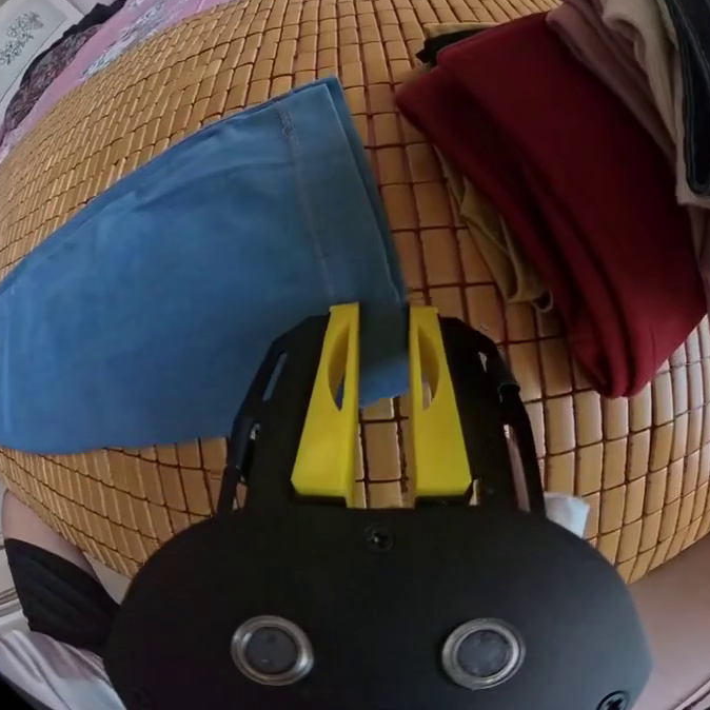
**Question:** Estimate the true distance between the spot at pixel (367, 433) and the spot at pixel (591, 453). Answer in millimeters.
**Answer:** 192 millimeters

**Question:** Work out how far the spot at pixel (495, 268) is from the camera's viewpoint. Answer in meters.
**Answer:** 0.202 meters

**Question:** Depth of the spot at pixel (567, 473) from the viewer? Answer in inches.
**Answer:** 7.9 inches

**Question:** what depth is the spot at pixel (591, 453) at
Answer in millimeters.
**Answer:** 196 millimeters

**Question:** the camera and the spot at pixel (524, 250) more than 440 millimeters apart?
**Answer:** no

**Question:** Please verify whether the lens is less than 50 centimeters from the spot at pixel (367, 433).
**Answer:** yes

